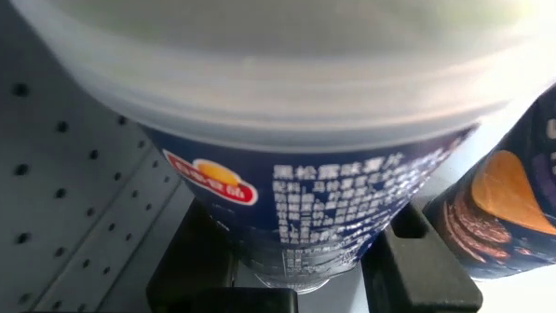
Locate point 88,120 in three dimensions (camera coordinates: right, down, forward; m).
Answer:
(-0.104, -0.020, 0.166)

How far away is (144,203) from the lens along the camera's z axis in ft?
0.753

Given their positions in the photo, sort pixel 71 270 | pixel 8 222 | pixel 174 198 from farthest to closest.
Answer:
pixel 174 198
pixel 71 270
pixel 8 222

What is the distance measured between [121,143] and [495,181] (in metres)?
0.215

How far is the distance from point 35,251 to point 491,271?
0.268 meters

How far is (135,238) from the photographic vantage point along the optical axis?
228 mm

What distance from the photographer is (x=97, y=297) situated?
0.207m

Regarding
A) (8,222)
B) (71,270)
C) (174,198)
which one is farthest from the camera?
(174,198)

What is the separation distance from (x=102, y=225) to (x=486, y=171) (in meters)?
0.233

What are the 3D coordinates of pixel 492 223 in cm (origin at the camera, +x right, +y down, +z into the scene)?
(11.6, 3.6, 16.8)

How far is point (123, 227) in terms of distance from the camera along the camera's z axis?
0.214 m

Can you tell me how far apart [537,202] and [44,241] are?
248 mm

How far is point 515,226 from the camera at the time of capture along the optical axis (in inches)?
6.19

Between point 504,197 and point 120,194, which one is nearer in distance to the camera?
point 504,197

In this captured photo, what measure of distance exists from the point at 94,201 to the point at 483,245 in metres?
0.235

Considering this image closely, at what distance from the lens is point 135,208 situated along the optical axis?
0.724 feet

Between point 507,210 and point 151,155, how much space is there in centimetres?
21.8

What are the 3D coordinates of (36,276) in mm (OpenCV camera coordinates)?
(-133, 66, 164)

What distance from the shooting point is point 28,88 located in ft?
0.440

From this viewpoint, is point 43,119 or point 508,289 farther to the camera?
point 508,289

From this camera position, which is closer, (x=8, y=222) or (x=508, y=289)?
(x=8, y=222)

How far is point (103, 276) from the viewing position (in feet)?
0.683

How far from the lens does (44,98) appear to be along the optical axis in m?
0.142
